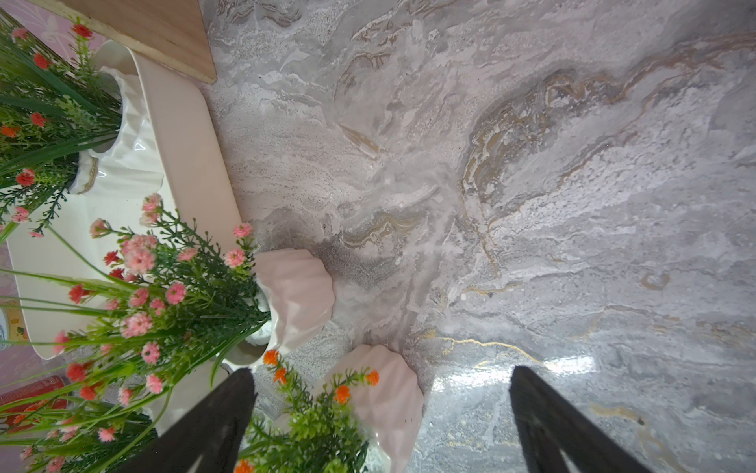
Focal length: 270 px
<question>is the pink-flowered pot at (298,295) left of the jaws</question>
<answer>Yes.</answer>
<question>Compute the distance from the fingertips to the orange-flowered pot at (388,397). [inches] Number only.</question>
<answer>5</answer>
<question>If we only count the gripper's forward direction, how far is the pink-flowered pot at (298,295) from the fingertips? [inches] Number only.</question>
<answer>4</answer>
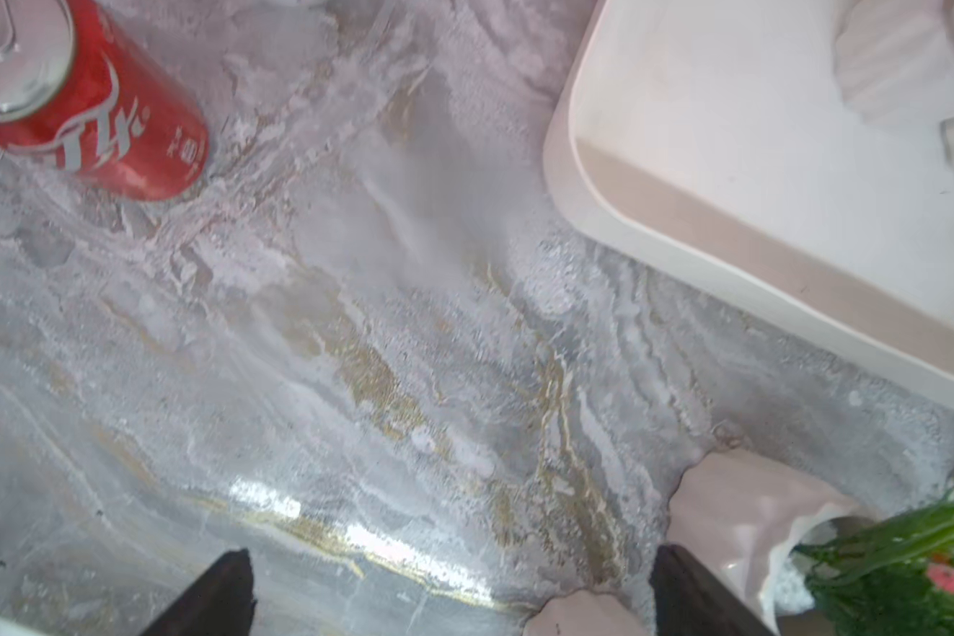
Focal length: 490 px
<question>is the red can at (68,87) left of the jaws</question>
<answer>Yes.</answer>
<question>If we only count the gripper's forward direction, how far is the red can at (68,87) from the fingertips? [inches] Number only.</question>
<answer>5</answer>
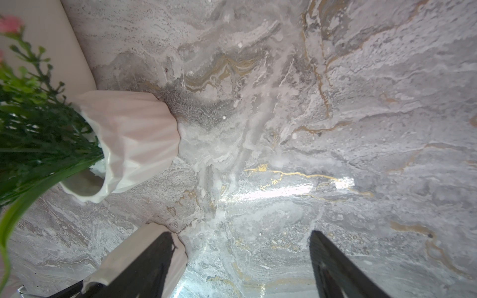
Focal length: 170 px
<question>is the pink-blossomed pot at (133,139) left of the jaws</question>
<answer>Yes.</answer>
